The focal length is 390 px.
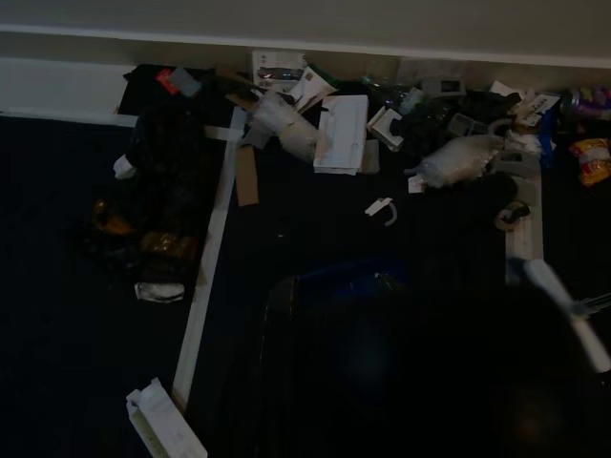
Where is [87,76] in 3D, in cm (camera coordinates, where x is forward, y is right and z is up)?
(80.1, -46.2, 31.8)

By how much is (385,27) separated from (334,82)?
0.134 m

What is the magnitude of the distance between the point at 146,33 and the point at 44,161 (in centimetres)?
31.9

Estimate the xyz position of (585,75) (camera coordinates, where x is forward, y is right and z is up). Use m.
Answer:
(0.670, 0.479, 0.267)

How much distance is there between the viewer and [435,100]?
693 millimetres

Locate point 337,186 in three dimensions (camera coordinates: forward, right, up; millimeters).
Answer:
(702, 50, 78)

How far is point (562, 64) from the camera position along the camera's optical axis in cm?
65.7

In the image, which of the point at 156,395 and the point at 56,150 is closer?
the point at 156,395

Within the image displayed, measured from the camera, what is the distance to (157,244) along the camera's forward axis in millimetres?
644

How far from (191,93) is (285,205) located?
1.008ft

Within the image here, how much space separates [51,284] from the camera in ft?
2.262

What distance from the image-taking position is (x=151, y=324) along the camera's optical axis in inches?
26.01

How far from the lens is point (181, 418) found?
0.614 m

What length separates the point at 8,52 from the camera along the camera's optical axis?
2.675 ft

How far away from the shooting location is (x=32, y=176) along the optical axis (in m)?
0.749

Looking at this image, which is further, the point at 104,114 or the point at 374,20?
the point at 104,114

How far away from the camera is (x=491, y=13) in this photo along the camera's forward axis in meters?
0.597

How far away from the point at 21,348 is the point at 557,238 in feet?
3.056

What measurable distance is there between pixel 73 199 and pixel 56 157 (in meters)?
0.100

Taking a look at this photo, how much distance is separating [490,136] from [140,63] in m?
0.693
